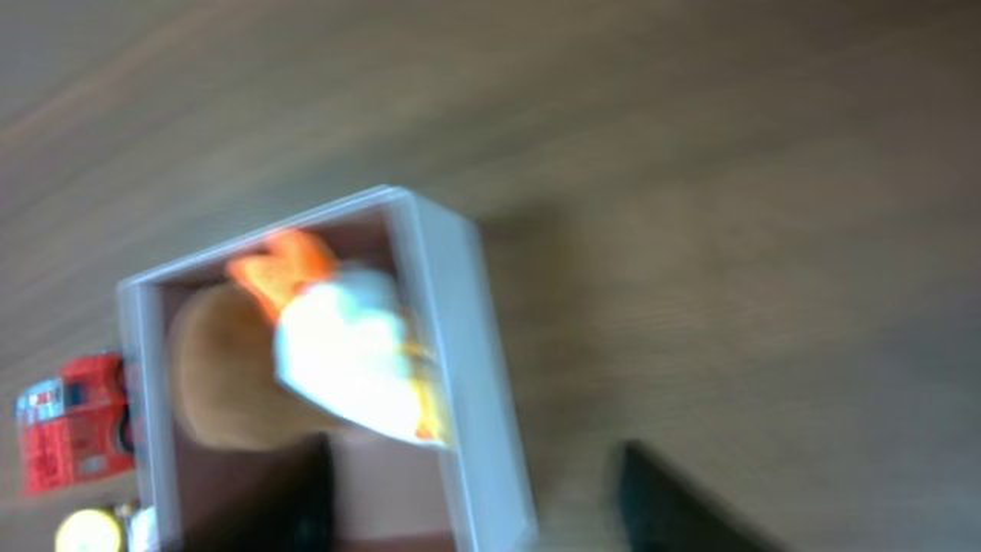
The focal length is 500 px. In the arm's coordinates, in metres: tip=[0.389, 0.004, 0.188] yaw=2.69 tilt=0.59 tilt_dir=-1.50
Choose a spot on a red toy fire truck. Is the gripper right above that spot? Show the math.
Red toy fire truck: pixel (72, 408)
Going straight down, the gripper lands at: (600, 361)
Gap right in the image ≈ -0.362 m
Gap up in the image ≈ -0.042 m
Image right, in the arm's axes = (cos(yaw), sin(yaw)) = (cos(2.69), sin(2.69)) = (-0.900, 0.436)
Image up, in the arm's axes = (-sin(yaw), cos(yaw)) = (-0.436, -0.900)
Move = gap right × image right + gap up × image up = -0.362 × (-0.900, 0.436) + (-0.042) × (-0.436, -0.900) = (0.344, -0.120) m
Target = tip + move = (0.389, 0.004) + (0.344, -0.120) = (0.733, -0.116) m
Length of the move = √(0.344² + (-0.120)²) = 0.364 m
Lined up (within 0.02 m)? 0.364 ≥ 0.02, so no
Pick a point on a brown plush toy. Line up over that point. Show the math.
Brown plush toy: pixel (239, 413)
Going straight down, the gripper lands at: (600, 361)
Gap right in the image ≈ -0.190 m
Gap up in the image ≈ -0.029 m
Image right, in the arm's axes = (cos(yaw), sin(yaw)) = (cos(2.69), sin(2.69)) = (-0.900, 0.436)
Image up, in the arm's axes = (-sin(yaw), cos(yaw)) = (-0.436, -0.900)
Move = gap right × image right + gap up × image up = -0.190 × (-0.900, 0.436) + (-0.029) × (-0.436, -0.900) = (0.184, -0.057) m
Target = tip + move = (0.389, 0.004) + (0.184, -0.057) = (0.573, -0.053) m
Length of the move = √(0.184² + (-0.057)²) = 0.193 m
Lined up already (within 0.02 m)? 0.193 ≥ 0.02, so no
